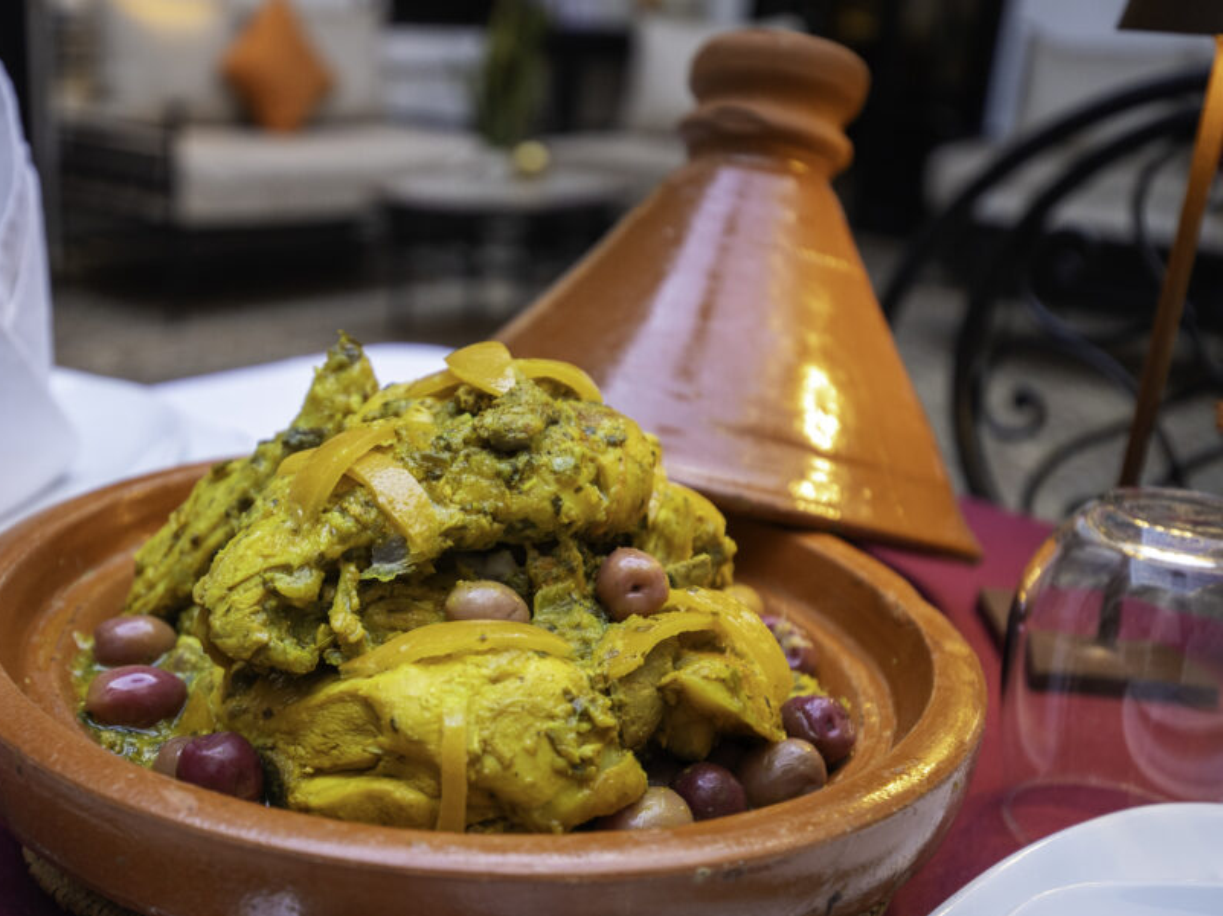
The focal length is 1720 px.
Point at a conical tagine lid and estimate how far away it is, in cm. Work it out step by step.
Pixel: (760, 311)
Edges: (699, 54), (821, 526)
Apparent span = √((821 - 699)² + (526 - 54)²) = 488 px
Real span ≈ 17.9 cm
Distance = focal length × real span / apparent span = 1720 × 17.9 / 488 = 63.1 cm
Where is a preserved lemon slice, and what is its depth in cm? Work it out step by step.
Pixel: (456, 643)
Edges: (339, 666), (571, 645)
Apparent span = √((571 - 339)² + (666 - 645)²) = 233 px
Real span ≈ 6.0 cm
Distance = focal length × real span / apparent span = 1720 × 6.0 / 233 = 44.3 cm
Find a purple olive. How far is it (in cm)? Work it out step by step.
Pixel: (134, 697)
Edges: (86, 700), (186, 692)
Apparent span = √((186 - 86)² + (700 - 692)²) = 100 px
Real span ≈ 2.8 cm
Distance = focal length × real span / apparent span = 1720 × 2.8 / 100 = 48.2 cm
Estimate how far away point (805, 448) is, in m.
0.587
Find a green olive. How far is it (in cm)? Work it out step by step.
Pixel: (648, 811)
Edges: (598, 823), (686, 803)
Apparent span = √((686 - 598)² + (823 - 803)²) = 90 px
Real span ≈ 2.3 cm
Distance = focal length × real span / apparent span = 1720 × 2.3 / 90 = 44.0 cm
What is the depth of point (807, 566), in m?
0.577
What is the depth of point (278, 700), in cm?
45.4
